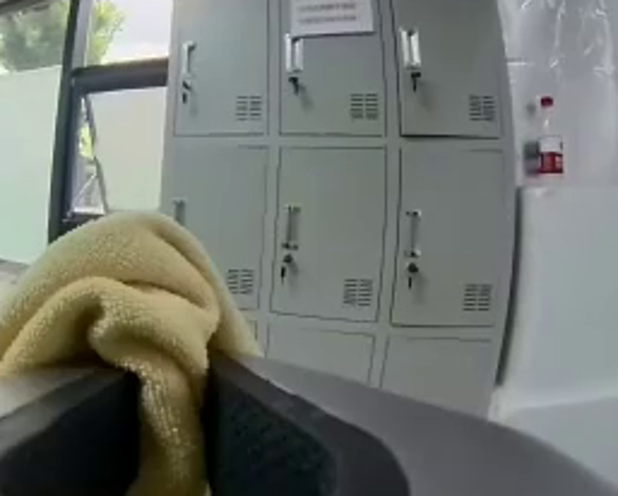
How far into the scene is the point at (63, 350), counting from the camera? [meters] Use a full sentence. The camera sees the point at (63, 350) at a depth of 0.081 meters.
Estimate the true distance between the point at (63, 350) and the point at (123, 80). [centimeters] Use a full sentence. distance from the point at (63, 350) to the point at (123, 80) is roughly 198.5 centimeters
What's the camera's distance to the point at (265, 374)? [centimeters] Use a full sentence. From the viewpoint of this photo, the point at (265, 374) is 10.1 centimeters away.
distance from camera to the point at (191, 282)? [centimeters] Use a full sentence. The depth of the point at (191, 282) is 10.5 centimeters.
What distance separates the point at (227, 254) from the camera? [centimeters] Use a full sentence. The point at (227, 254) sits 94.2 centimeters from the camera.
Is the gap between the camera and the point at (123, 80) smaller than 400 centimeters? yes
